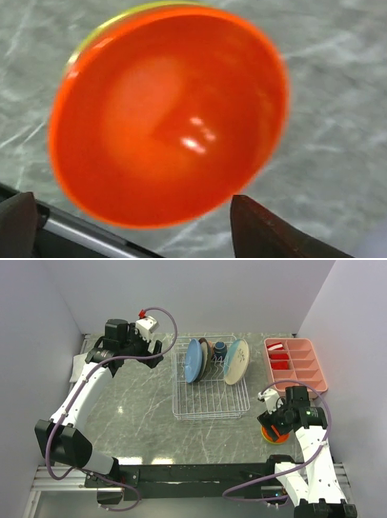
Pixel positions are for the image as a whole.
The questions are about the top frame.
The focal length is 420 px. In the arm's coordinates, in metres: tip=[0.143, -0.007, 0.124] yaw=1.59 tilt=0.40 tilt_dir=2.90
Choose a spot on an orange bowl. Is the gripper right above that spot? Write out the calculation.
Orange bowl: at (170, 110)
Spot straight below the gripper: (122, 131)
Error right in the picture ≈ 0.024 m
Error up in the picture ≈ 0.008 m
Picture right, in the arm's axes = (cos(yaw), sin(yaw)) = (cos(1.59), sin(1.59)) = (-0.019, 1.000)
Picture up, in the arm's axes = (-sin(yaw), cos(yaw)) = (-1.000, -0.019)
Move = error right · picture right + error up · picture up = 0.024 · (-0.019, 1.000) + 0.008 · (-1.000, -0.019) = (-0.008, 0.024) m
Target = tip + move = (0.143, -0.007) + (-0.008, 0.024) = (0.135, 0.017) m
Distance to move = √((-0.008)² + 0.024²) = 0.025 m
Lined up (within 0.02 m)? 0.025 ≥ 0.02, so no
